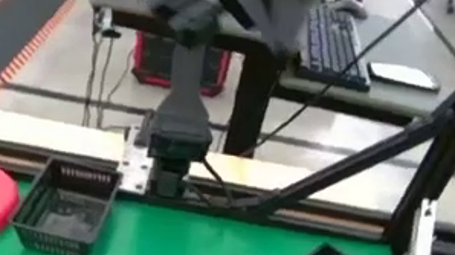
Input: If the two vertical halves of the frame changed places, would the black basket at 60,219 be found to the right of the centre line?
Output: yes
Input: If the camera pans steadily, which direction, left or right, makes the black basket at 60,219 drop out of view soonest?
Output: right
